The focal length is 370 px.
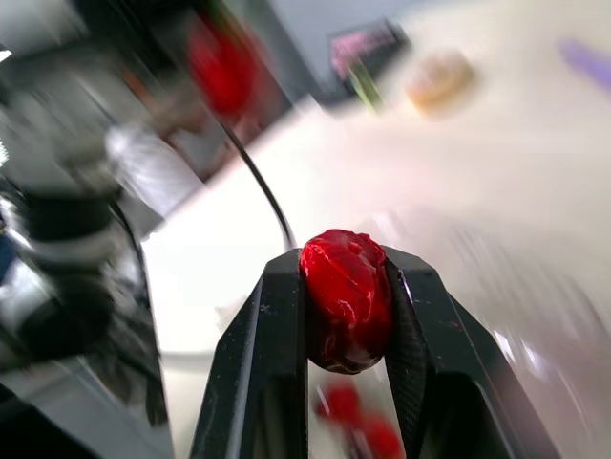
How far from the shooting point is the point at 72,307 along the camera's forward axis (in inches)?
9.90

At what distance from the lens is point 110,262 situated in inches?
10.78

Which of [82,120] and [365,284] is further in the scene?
[82,120]

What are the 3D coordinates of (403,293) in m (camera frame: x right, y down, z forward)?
(0.018, 0.012, 0.070)

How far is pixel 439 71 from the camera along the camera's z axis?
47.5cm

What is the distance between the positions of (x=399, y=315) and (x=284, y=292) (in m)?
0.022

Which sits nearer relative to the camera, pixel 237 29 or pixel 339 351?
pixel 339 351

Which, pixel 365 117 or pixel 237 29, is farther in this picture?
pixel 365 117

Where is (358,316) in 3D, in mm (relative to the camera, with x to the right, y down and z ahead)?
(10, 16, 69)

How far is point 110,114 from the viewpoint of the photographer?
196 mm

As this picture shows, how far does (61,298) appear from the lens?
0.248m

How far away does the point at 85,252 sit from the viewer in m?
0.254

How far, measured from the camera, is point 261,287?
2.78 inches

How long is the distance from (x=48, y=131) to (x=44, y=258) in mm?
90

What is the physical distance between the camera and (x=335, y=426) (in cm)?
23.1

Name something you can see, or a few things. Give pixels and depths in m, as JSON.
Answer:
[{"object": "cherry", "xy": [347, 298], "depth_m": 0.070}]
